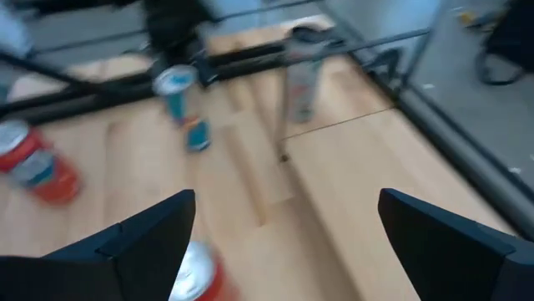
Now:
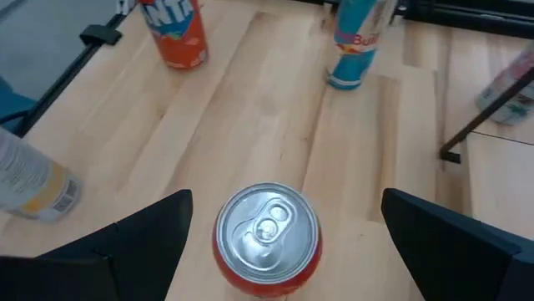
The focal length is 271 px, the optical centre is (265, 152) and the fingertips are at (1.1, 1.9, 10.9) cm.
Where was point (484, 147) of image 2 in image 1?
[295, 145]
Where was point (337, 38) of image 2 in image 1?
[176, 120]
